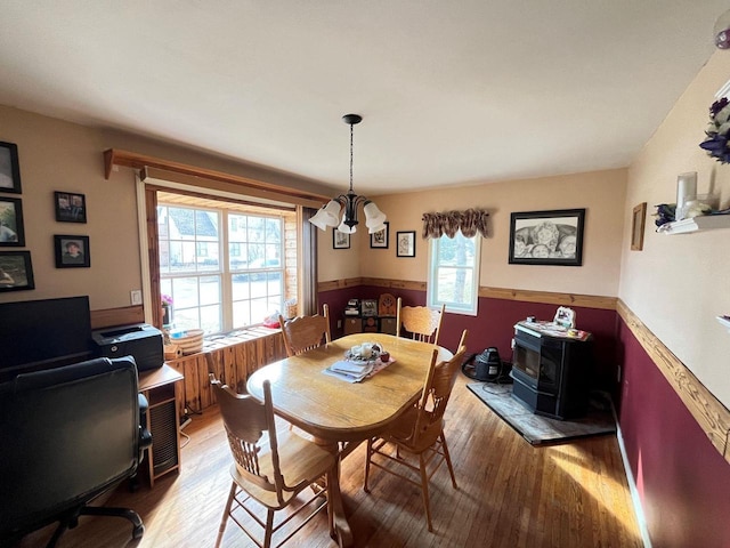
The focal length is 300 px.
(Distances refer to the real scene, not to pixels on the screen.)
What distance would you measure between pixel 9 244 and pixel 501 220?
13.8 ft

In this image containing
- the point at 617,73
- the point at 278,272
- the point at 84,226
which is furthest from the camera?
the point at 278,272

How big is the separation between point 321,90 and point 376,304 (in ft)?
10.7

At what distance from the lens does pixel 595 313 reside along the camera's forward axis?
10.4 feet

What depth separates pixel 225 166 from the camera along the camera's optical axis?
284 cm

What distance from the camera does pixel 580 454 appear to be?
2.29m

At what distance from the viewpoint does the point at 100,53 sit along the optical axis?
1.27 metres

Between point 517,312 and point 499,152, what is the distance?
6.34ft

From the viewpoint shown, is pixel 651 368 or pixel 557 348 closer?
pixel 651 368

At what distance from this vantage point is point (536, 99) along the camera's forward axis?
5.45 feet

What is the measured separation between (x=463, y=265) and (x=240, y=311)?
282 cm

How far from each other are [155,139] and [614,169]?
13.6 ft

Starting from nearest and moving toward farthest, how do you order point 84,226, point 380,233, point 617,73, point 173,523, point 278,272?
point 617,73 → point 173,523 → point 84,226 → point 278,272 → point 380,233

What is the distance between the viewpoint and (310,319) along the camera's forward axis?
2.55 m

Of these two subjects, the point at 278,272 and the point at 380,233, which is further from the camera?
the point at 380,233

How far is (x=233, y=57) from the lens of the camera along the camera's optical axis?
1.31m

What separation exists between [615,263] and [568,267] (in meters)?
0.40

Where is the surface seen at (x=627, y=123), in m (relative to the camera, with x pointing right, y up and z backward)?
(1.71, 0.97, -1.96)

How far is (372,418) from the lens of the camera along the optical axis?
139cm

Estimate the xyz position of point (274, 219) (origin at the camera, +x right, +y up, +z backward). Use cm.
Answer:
(-110, 66, -368)

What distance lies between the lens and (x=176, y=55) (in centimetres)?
129

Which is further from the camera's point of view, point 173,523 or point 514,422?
point 514,422

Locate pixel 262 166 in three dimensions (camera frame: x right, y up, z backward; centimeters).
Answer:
(-103, 109, -306)
